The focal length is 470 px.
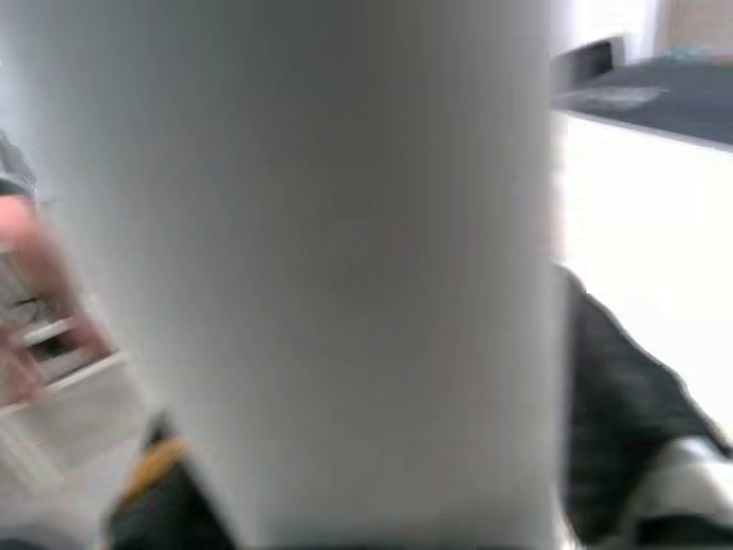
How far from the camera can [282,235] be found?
0.050m

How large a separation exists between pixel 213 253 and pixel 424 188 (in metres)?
0.024

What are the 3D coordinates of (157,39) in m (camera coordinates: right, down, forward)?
(-0.021, -0.023, 0.046)

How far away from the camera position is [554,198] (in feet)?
0.154

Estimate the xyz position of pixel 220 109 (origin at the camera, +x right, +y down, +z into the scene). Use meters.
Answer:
(-0.015, -0.016, 0.046)

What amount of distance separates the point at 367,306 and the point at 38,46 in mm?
43

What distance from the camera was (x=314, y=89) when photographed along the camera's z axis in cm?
4.6

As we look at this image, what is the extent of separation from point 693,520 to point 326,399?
4.6 cm

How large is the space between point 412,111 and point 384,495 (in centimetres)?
4.5

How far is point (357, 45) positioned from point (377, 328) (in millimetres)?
32

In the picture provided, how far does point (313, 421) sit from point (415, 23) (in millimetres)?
49

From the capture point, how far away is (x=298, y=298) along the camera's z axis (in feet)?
0.175

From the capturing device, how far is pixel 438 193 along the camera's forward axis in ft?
0.163

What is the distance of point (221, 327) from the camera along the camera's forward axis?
0.054 m

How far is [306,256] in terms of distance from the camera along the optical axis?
5.1 cm

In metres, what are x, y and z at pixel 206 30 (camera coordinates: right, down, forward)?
(-0.016, -0.024, 0.046)

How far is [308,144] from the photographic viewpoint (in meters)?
0.047

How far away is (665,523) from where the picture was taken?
57mm
